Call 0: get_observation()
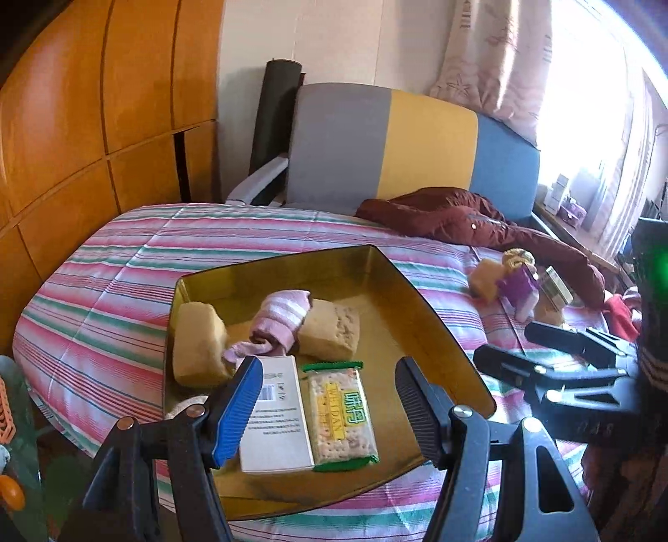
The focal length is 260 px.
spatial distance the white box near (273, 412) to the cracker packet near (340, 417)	6.5 centimeters
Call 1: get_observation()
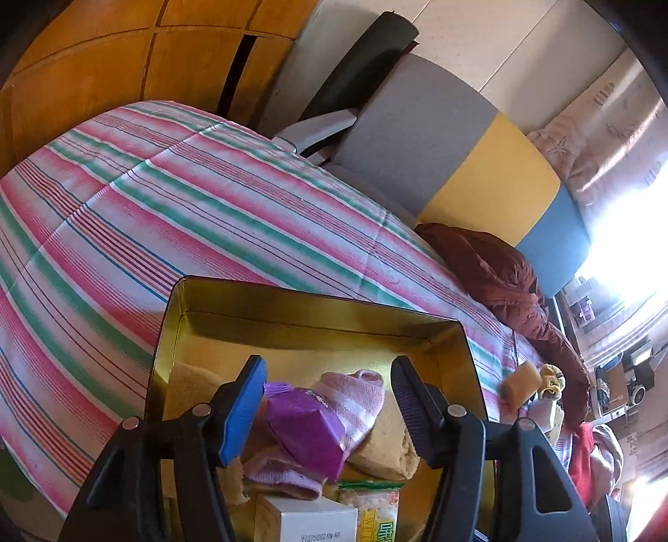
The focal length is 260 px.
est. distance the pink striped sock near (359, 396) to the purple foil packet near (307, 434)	5.8 centimeters
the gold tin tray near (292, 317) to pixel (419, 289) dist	19.6 centimeters
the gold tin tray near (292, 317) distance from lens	21.6 centimeters
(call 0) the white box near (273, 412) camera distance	17.3 centimeters
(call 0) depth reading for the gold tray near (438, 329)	25.8 centimeters
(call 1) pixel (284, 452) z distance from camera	13.5 centimeters
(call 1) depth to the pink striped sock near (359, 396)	16.7 centimeters
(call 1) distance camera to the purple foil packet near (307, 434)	11.9 centimeters
